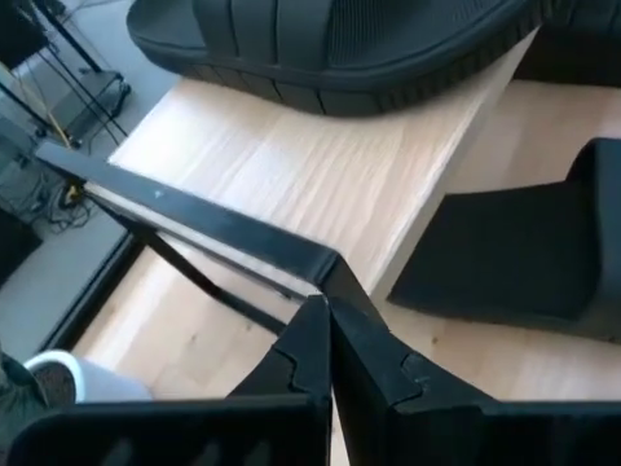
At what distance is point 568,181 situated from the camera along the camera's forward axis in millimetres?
263

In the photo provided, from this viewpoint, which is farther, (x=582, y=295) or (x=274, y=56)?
(x=582, y=295)

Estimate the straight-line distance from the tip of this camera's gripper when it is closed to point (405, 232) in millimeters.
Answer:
53

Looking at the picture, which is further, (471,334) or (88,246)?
(88,246)

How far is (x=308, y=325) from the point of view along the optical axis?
86mm

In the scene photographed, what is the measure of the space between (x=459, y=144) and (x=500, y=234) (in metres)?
0.12

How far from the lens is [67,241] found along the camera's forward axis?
6.713 ft

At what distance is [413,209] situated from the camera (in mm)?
153

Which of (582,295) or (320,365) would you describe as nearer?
(320,365)

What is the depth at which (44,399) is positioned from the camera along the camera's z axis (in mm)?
265

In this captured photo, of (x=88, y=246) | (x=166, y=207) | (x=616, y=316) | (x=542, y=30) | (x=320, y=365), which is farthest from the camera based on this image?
(x=88, y=246)

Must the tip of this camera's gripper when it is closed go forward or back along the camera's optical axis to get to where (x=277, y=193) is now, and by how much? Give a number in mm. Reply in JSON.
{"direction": "forward", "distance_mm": 67}

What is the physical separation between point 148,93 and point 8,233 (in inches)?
47.82

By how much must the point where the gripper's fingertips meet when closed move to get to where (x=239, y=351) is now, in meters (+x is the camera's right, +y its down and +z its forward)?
(-0.060, 0.073, 0.217)

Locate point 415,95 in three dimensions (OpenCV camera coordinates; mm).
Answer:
(42, -55, 171)

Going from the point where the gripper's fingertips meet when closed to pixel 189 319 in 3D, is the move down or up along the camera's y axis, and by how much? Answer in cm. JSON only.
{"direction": "down", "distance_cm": 5.6}

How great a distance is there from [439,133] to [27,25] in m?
3.04

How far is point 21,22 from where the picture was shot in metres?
2.34

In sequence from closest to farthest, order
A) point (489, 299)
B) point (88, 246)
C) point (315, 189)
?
point (315, 189), point (489, 299), point (88, 246)

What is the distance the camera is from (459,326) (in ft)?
0.90

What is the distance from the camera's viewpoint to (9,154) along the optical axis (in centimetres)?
232.0

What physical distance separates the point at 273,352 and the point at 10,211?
2.72 m

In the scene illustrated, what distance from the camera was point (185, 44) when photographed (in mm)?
234

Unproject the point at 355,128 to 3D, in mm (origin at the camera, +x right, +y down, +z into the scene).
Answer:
(19, -45, 183)

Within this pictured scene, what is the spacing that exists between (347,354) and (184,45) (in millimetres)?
214

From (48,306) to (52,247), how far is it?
1.248 ft

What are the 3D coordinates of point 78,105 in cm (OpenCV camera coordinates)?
(-159.5, -87.5, 278.8)
